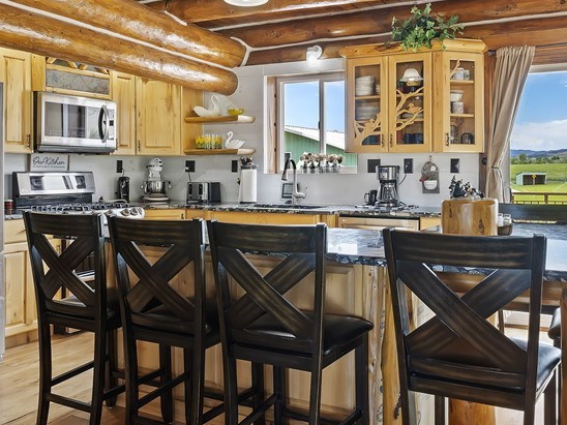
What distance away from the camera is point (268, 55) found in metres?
5.80

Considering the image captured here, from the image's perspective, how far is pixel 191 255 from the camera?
228 centimetres

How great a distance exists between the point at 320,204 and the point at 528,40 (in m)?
2.30

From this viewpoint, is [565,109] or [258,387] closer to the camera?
[258,387]

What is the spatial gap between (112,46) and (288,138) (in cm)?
208

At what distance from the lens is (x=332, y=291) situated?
2.56 metres

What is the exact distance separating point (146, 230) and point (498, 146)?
11.1 feet

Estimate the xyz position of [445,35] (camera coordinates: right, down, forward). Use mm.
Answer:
(1281, -1401, 4594)

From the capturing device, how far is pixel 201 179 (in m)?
6.21

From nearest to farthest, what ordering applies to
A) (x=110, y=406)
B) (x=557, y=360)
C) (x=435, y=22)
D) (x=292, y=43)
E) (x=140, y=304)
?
(x=557, y=360)
(x=140, y=304)
(x=110, y=406)
(x=435, y=22)
(x=292, y=43)

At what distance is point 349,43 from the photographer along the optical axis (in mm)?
5391

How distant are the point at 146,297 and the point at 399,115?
10.2 ft

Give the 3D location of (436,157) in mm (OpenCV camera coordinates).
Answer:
(1334, -484, 5150)

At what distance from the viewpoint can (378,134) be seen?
506 centimetres

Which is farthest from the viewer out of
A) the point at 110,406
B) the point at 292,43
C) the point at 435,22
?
the point at 292,43

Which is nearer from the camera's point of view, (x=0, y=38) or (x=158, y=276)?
(x=158, y=276)

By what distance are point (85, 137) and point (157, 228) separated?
117 inches

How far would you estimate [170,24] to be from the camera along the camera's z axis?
474cm

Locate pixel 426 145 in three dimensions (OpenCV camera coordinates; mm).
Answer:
(1172, -554, 4813)

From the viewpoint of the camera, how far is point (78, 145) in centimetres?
492

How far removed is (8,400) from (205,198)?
2995mm

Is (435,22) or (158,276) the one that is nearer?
(158,276)

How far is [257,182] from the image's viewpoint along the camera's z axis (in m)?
5.95
